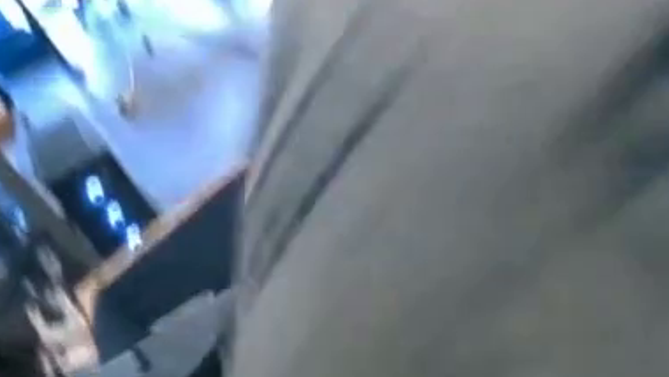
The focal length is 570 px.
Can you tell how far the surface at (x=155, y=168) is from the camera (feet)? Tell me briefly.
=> Depth: 10ft.
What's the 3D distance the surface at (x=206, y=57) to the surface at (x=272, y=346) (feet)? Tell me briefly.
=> roughly 12ft
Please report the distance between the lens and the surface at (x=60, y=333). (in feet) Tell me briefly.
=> It's roughly 2ft from the lens.
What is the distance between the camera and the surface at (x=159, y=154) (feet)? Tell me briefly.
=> Maybe 10ft.
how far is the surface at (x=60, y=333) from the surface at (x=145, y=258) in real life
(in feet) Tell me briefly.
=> I'd say 1ft.
